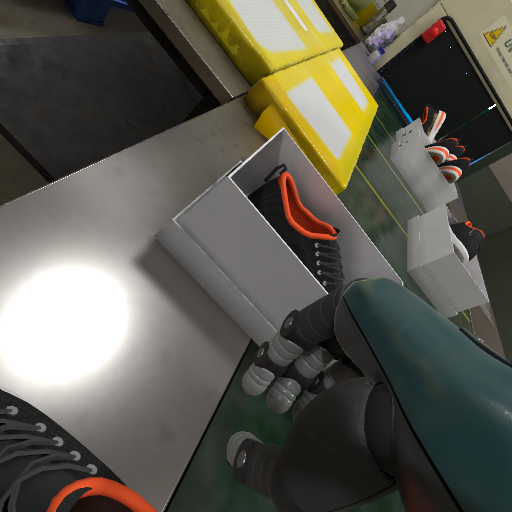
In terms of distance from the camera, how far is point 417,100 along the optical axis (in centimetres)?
209.5

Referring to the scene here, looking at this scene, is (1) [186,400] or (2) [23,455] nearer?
(2) [23,455]

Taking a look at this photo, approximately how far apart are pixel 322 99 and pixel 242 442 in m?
0.829

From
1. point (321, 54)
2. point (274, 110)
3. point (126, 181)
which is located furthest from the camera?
point (321, 54)

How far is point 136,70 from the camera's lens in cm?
139.0

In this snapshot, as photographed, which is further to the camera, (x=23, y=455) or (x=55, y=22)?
(x=55, y=22)

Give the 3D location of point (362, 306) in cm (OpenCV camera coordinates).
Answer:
(3.7, 1.7, 11.9)

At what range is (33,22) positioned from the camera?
1.389m

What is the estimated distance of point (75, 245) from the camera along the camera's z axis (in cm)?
30.2

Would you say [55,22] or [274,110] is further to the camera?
[55,22]

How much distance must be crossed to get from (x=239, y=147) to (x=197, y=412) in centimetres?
41.0

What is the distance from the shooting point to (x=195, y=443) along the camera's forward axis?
30.0 centimetres

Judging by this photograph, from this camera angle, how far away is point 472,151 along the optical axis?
213.7 cm

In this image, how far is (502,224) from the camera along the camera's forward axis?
5258 mm

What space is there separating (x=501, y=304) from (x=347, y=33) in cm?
373.0

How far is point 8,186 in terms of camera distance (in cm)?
104.4

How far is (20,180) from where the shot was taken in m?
1.077

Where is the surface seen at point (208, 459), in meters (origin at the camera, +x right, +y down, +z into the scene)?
(-0.042, 0.178, 0.303)

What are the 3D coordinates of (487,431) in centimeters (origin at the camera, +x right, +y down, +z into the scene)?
(4.3, 3.3, 6.4)

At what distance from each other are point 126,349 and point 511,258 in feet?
18.673

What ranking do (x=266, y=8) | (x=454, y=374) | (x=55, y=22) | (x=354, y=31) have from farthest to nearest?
(x=354, y=31) > (x=55, y=22) > (x=266, y=8) > (x=454, y=374)

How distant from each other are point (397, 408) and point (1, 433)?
0.178 m

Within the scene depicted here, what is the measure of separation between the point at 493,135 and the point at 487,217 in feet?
12.654
